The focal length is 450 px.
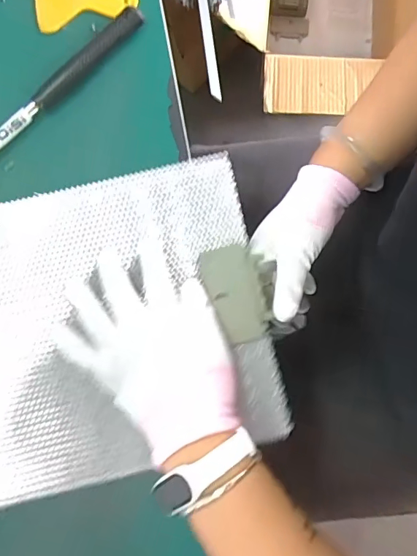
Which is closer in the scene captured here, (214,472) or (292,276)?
(214,472)

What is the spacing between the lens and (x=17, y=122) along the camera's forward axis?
1.365 ft

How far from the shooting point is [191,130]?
1.18m

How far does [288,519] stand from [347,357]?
0.26 metres

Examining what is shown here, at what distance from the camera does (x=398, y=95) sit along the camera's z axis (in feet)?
1.17

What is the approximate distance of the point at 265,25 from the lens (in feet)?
2.44

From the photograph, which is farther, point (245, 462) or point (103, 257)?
point (103, 257)

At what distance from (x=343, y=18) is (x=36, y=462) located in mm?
1061

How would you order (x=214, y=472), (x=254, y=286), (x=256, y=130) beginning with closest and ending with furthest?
(x=214, y=472) < (x=254, y=286) < (x=256, y=130)

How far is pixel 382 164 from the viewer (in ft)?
1.24

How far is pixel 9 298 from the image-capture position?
42.2 cm

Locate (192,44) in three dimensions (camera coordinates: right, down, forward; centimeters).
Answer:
(-3.7, -52.9, 97.2)

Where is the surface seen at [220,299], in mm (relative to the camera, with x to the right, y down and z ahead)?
(11, 18, 400)

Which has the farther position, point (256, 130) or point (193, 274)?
point (256, 130)

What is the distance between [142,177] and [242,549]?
29.7 centimetres

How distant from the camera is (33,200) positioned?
421mm

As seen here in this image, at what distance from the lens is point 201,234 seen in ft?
1.35

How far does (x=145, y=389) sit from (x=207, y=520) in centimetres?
10.0

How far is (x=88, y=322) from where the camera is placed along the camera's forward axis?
1.265 feet

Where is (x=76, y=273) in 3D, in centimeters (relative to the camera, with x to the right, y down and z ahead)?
(-11.3, -0.6, 40.3)

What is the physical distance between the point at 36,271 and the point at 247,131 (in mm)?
940

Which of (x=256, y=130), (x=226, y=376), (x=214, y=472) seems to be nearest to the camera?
(x=214, y=472)

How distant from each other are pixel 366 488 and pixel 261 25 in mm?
717
